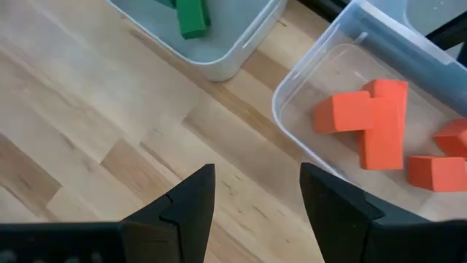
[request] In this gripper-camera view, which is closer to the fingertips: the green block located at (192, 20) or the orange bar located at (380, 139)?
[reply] orange bar
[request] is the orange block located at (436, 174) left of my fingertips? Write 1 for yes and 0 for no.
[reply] 0
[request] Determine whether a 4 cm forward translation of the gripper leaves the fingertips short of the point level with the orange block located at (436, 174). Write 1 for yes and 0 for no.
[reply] 1
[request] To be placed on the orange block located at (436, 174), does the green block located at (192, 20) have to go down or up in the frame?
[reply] down
